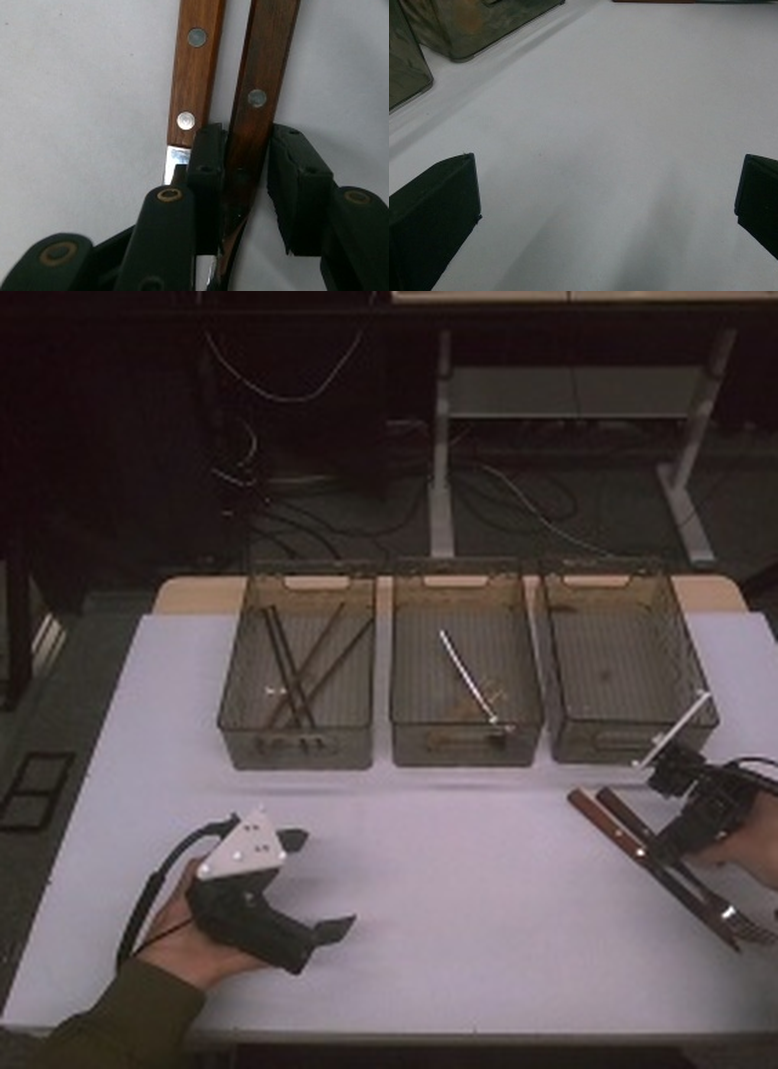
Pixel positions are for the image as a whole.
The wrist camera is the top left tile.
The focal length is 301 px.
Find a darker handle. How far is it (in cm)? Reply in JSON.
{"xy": [269, 50], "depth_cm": 8.2}
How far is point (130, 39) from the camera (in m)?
0.106
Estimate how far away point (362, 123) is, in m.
0.106
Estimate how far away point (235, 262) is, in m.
0.112
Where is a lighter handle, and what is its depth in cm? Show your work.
Location: (200, 50)
Opposite edges: (175, 50), (216, 55)
Size in pixels = sqrt((216 - 175)^2 + (55 - 50)^2) = 41 px
Physical size ≈ 1.4 cm
Distance from the camera = focal length * physical size / size in pixels = 301 * 1.4 / 41 = 10.3 cm
